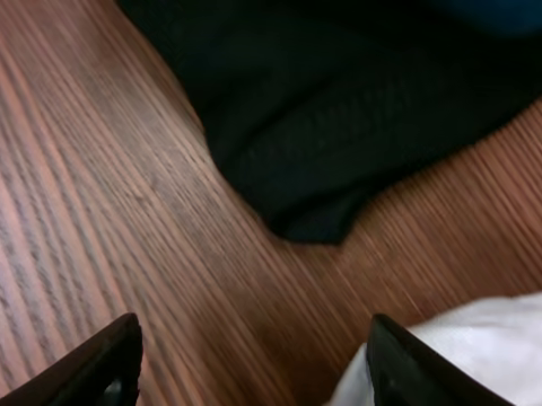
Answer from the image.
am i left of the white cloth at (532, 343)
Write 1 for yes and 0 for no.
1

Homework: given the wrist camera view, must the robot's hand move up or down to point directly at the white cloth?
down

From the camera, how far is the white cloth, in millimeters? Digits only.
112

